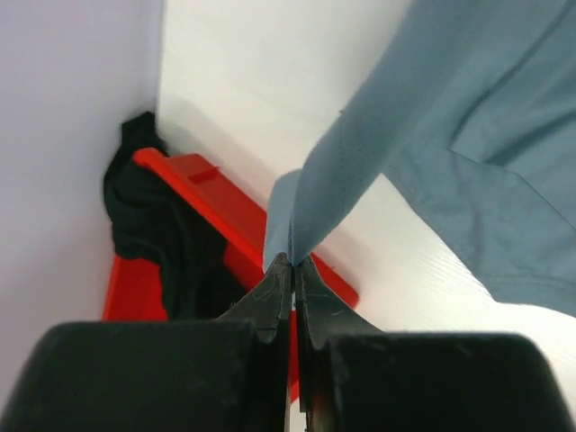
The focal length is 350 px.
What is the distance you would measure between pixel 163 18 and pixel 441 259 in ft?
1.327

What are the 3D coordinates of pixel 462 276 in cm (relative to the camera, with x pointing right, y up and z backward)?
(15.2, -5.4, -31.3)

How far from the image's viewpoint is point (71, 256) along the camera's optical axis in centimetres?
47.5

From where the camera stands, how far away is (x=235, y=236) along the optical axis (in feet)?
1.091

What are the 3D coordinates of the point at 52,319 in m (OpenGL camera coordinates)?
(-0.347, -0.149, -0.502)

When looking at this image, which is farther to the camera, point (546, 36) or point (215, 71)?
point (215, 71)

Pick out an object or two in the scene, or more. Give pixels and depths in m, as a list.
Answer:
- bin [226,211]: 0.356 m
- black t-shirt [154,234]: 0.402 m
- grey-blue t-shirt [468,162]: 0.277 m

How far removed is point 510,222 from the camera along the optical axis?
273 millimetres

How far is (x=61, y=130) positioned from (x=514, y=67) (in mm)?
428

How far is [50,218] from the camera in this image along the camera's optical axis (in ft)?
1.380

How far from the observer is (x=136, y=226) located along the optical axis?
0.403m

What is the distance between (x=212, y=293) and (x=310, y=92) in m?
0.250

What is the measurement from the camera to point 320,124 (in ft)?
1.110

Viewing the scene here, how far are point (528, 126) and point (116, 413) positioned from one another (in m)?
0.293

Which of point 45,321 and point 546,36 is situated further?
point 45,321

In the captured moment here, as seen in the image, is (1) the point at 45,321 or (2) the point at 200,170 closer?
(2) the point at 200,170

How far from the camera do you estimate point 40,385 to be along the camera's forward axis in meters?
0.031

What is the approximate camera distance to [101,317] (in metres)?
0.593
